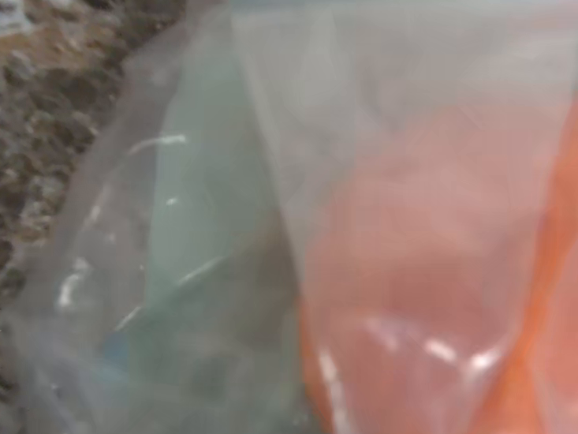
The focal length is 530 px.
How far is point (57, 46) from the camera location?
110 millimetres

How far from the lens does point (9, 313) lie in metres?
0.10

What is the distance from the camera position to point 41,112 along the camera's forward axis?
107 millimetres

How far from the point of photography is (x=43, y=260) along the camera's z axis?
0.10 m

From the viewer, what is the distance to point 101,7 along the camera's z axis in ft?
0.37

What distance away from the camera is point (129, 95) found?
11.1 cm
